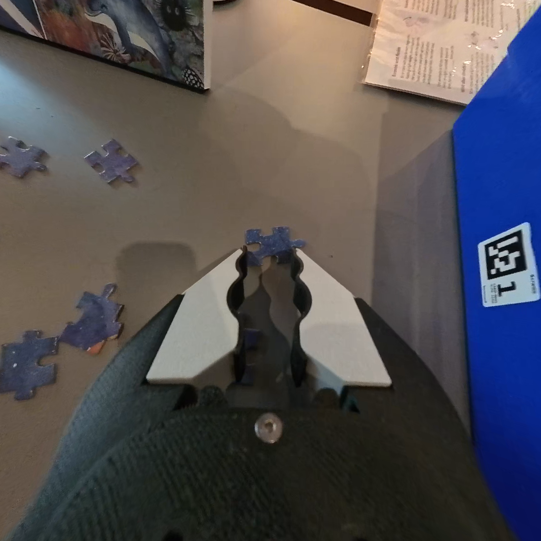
Input: Any idea how far the spot at pixel [202, 336] is from the spot at pixel [265, 398]?
1: 8.1 cm
2: 3.7 cm
Output: 1
Input: Is distance camera to the spot at pixel [202, 336] smaller than 20 cm?
1: No
2: Yes
Output: 2
Input: What distance separates the spot at pixel [360, 3] from the camera?
1: 33.1 cm
2: 22.9 cm
Output: 2
